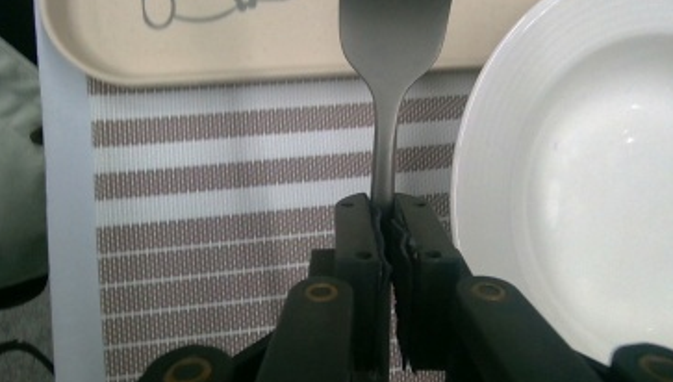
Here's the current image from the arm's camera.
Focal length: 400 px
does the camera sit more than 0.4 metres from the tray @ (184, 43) No
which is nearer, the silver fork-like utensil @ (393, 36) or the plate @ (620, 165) The silver fork-like utensil
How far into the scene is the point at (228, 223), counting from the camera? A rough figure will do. 0.17 metres
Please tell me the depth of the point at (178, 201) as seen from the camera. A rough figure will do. 0.17 metres
